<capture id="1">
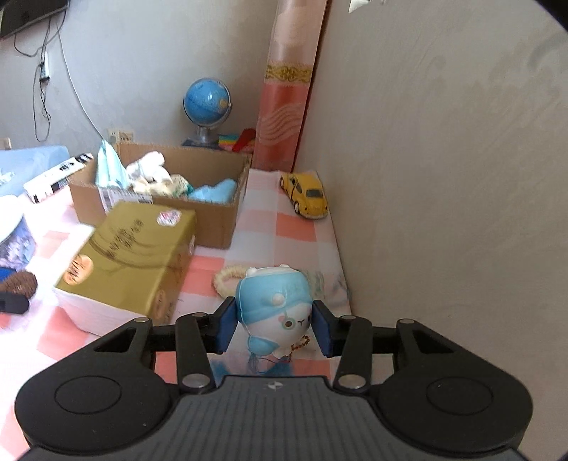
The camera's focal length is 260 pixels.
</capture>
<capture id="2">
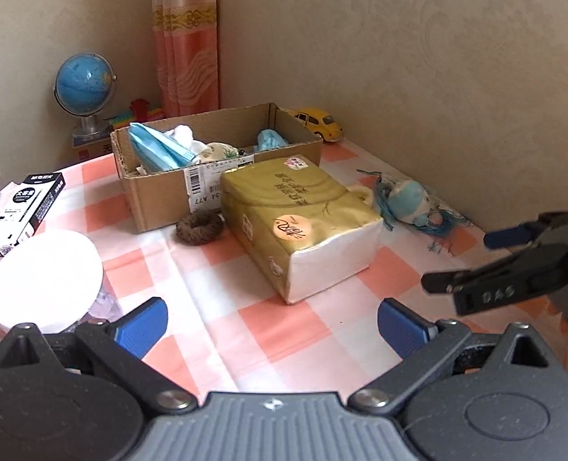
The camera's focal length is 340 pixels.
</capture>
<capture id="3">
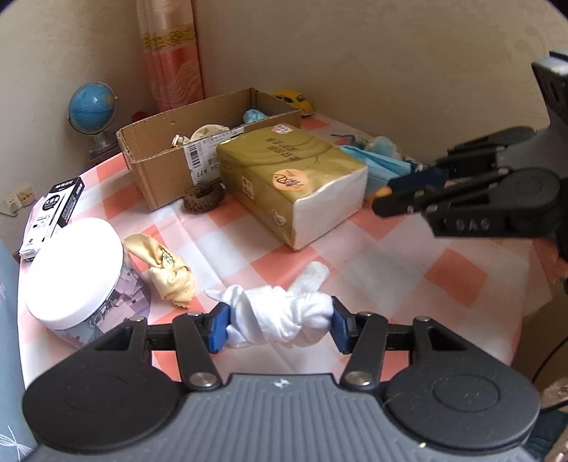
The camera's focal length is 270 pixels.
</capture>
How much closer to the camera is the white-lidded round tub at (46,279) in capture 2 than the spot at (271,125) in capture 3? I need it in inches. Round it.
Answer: 5 inches
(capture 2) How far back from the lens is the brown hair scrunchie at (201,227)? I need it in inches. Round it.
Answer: 14 inches
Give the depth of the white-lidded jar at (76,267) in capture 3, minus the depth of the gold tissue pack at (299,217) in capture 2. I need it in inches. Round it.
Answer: -5 inches
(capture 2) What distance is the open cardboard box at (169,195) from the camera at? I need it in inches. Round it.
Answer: 13 inches
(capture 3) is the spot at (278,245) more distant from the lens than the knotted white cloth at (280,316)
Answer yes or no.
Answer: yes
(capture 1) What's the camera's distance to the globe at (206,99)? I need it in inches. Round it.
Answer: 36 inches
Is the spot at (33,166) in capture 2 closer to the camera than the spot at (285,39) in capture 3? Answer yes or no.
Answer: no
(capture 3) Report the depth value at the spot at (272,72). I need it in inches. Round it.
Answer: 20 inches
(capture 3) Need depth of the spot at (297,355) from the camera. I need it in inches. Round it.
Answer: 7 inches
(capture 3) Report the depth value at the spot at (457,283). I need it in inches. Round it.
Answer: 8 inches
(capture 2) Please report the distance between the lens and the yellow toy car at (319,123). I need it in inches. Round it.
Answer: 20 inches
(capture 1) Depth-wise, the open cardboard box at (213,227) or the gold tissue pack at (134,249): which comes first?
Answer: the gold tissue pack
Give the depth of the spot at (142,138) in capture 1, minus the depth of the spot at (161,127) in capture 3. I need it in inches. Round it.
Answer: 34 inches
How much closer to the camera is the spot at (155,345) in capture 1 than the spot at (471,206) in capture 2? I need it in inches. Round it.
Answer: 12 inches
